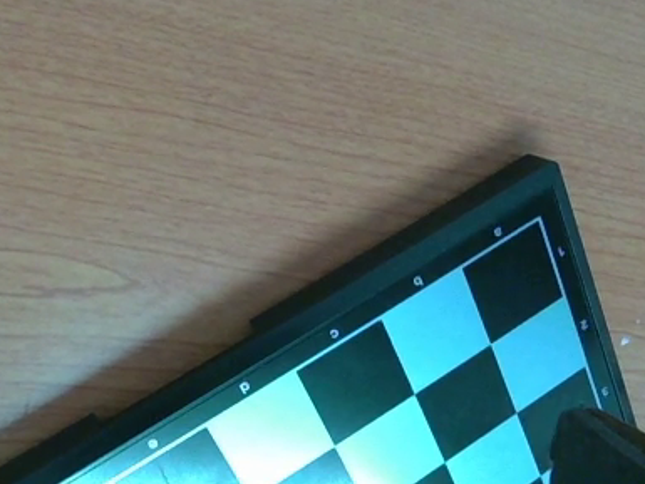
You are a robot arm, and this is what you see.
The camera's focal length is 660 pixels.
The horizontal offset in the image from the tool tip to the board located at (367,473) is 40 millimetres right.
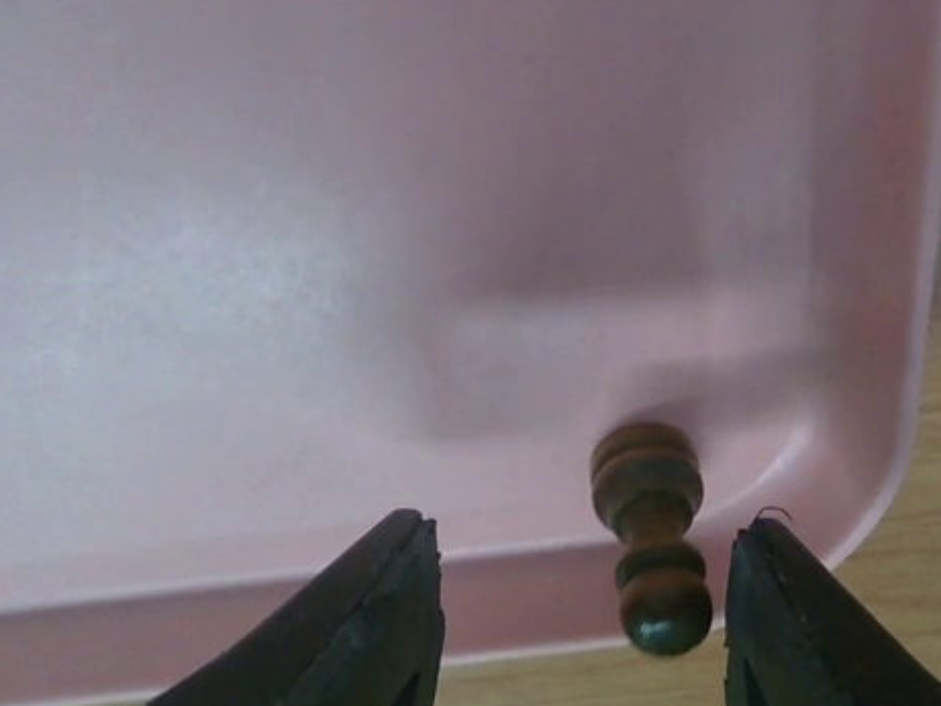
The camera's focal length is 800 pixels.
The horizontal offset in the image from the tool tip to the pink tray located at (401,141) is 21 millimetres left.
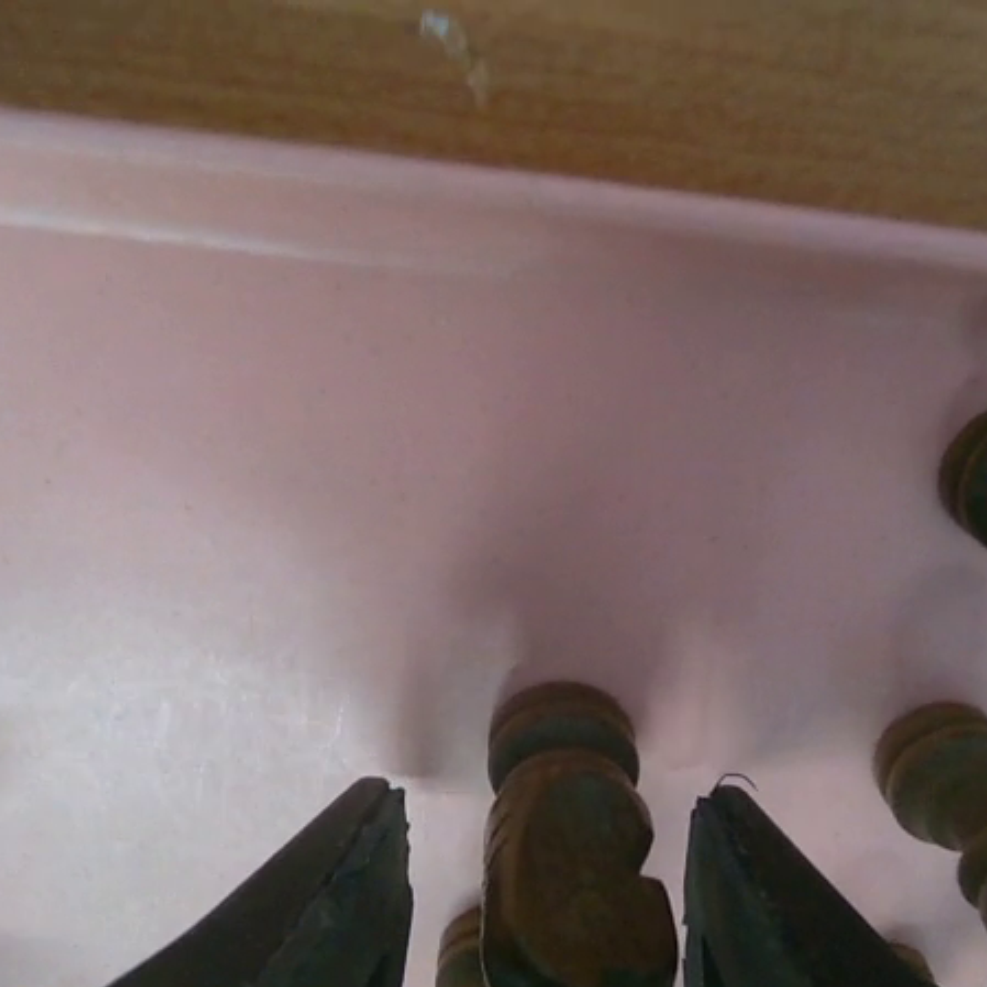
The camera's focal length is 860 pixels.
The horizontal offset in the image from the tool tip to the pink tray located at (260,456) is 31 millimetres left.
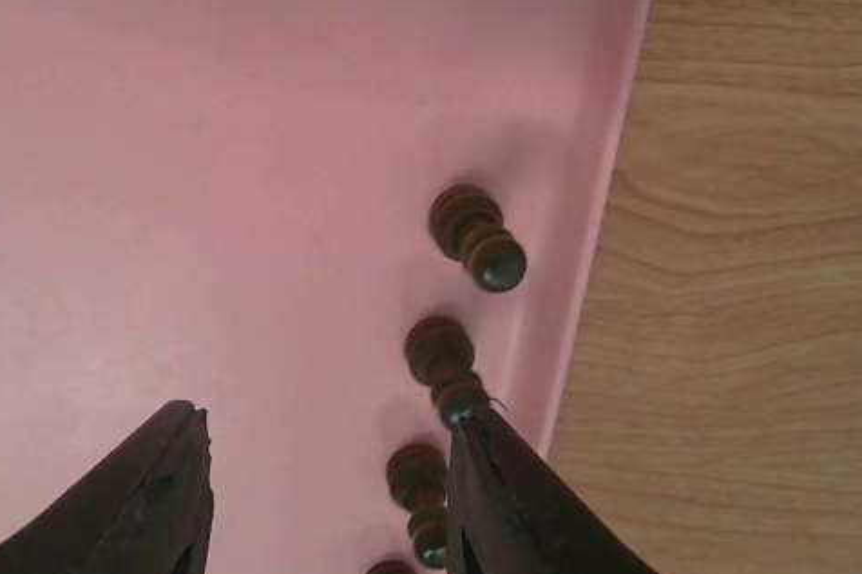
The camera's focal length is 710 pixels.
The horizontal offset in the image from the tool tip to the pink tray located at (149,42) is 36 millimetres left.
